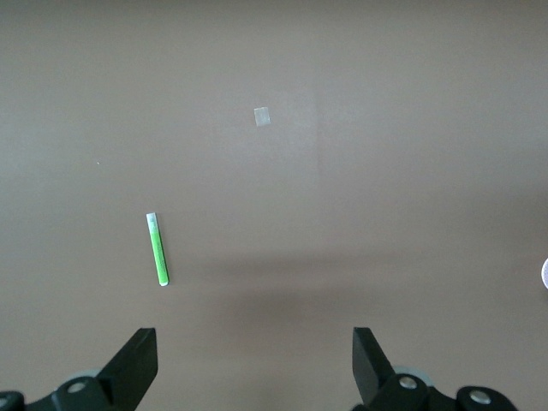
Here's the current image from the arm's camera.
Please tell me the depth of pixel 341,263 as seen from the camera. No need to be exact.
Answer:
Approximately 58 cm.
Next, the distance between pixel 508,90 and pixel 341,263. No need to be exact.
Answer:
Approximately 40 cm.
Tell me the distance between the camera and pixel 508,90. No need to be exact.
Answer:
Approximately 54 cm.
Please give distance of pixel 330,249 from pixel 194,213. No need to be exact.
Answer:
Approximately 25 cm.
From where this photo was taken, how far away is pixel 194,213? No need to be exact.
Answer:
Approximately 59 cm.
camera to pixel 103,14 distance pls
No need to be exact.
Answer:
Approximately 57 cm.
distance from camera to pixel 330,249? No need to be exact.
Answer:
Approximately 58 cm.
